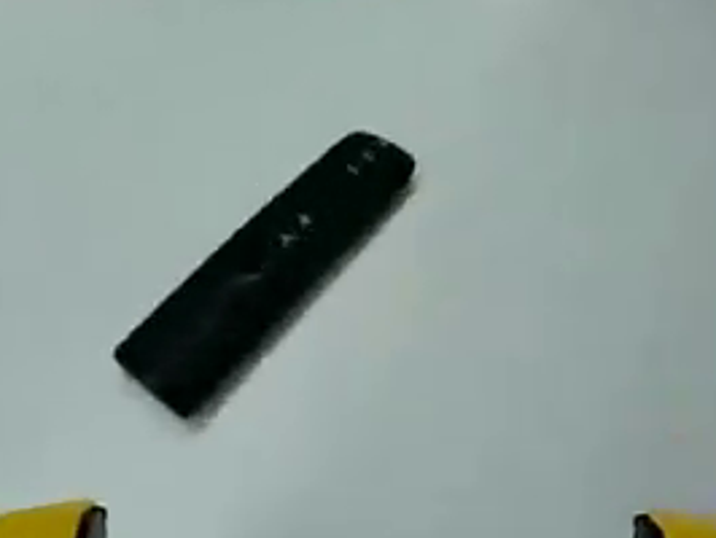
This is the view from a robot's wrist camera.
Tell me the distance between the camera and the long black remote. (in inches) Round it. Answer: 8 inches
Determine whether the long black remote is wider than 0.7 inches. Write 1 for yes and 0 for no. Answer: 1
